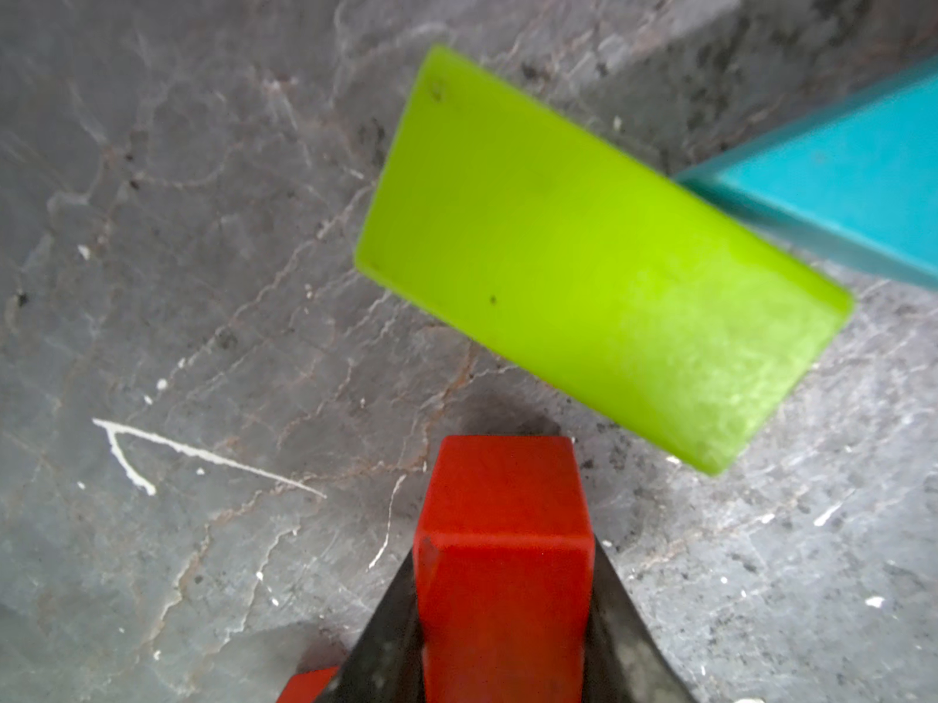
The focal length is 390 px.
Per the wrist feed, pointing the jaws at the teal triangle near (917, 184) needs a move up.
Relative to the gripper, the teal triangle near (917, 184) is on the right.
